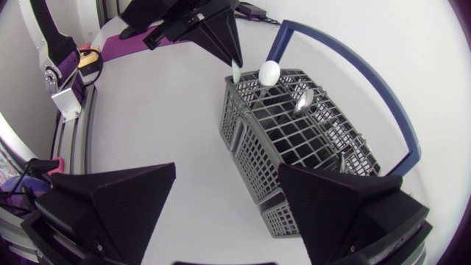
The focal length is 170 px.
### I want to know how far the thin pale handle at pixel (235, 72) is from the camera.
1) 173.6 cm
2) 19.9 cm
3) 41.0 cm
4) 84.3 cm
2)

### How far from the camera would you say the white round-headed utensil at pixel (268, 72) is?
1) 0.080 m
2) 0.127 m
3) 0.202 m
3)

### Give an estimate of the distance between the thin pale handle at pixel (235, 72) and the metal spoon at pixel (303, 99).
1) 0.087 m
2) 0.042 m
1)

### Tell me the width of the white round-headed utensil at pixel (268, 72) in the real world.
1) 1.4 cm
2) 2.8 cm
2)

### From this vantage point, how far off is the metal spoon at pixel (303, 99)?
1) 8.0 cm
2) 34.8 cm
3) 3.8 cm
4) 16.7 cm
4)

